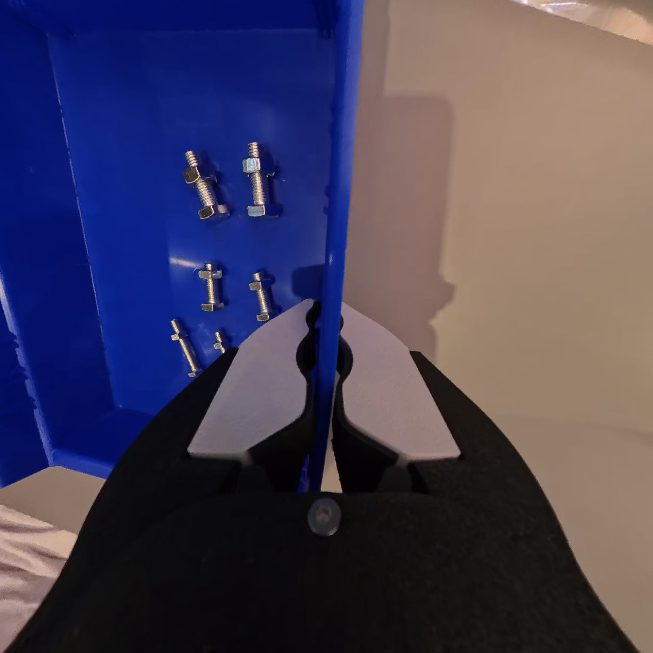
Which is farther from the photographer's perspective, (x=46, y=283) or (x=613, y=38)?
(x=46, y=283)

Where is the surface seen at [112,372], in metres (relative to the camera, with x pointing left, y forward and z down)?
(0.177, 0.227, 0.038)

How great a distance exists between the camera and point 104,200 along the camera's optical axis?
0.182 metres

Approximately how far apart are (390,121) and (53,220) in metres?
0.214

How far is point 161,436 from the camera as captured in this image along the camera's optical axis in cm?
6.6

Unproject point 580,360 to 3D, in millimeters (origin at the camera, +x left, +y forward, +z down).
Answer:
(-149, 161, 20)

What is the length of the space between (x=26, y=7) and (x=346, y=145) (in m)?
0.207

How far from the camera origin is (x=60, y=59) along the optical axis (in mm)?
159

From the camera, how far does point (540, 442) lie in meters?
0.182

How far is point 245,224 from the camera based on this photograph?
16.9 centimetres

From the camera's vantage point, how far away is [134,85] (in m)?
0.157

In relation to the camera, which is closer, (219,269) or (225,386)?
(225,386)

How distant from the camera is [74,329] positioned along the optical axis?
0.199m

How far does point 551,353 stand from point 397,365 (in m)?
0.134

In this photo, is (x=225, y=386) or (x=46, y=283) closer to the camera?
(x=225, y=386)

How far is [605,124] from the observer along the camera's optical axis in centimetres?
12.7

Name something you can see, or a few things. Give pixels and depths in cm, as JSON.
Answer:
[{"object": "white sleeve", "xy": [32, 572], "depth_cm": 33.5}]

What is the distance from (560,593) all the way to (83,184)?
0.275 m
